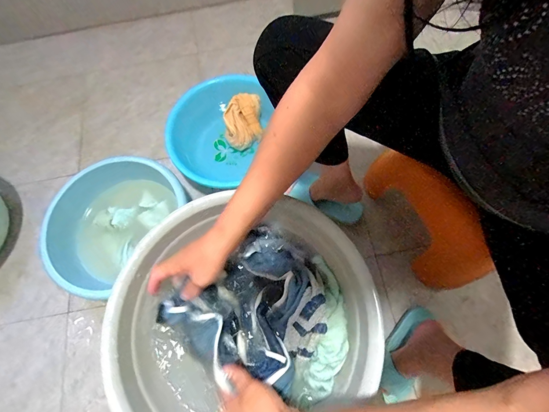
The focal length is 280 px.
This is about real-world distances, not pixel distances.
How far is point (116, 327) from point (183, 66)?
86.7cm

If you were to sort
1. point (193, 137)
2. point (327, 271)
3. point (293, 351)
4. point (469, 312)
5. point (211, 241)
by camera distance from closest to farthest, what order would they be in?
point (211, 241), point (293, 351), point (327, 271), point (469, 312), point (193, 137)

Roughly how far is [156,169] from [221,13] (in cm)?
70.8

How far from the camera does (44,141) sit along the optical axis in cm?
82.6

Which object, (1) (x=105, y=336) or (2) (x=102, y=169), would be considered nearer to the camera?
(1) (x=105, y=336)

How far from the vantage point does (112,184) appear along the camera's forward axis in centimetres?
69.9

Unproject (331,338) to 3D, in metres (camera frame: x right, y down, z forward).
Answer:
(0.071, 0.165, 0.352)

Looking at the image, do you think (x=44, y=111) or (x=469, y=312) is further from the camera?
(x=44, y=111)

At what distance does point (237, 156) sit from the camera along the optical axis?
797 mm

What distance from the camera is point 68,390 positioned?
0.627 meters

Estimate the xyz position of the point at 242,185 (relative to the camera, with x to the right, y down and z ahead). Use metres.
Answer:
(-0.037, -0.023, 0.330)

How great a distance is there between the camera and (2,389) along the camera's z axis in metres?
0.629

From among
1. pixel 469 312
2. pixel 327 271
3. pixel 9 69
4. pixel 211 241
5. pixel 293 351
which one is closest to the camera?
pixel 211 241

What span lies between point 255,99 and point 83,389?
821mm

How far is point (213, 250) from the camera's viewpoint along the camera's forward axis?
33.5 centimetres

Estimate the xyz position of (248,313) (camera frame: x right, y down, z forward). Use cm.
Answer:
(-3.7, 15.6, 40.8)

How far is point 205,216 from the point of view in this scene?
41.4 centimetres

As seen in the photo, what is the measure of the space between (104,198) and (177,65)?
20.15 inches

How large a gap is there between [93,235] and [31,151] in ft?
1.237

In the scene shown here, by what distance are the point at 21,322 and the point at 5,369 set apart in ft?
0.330

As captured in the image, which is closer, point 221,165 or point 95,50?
point 221,165

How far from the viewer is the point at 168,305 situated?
367mm

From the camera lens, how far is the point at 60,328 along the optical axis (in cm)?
67.2
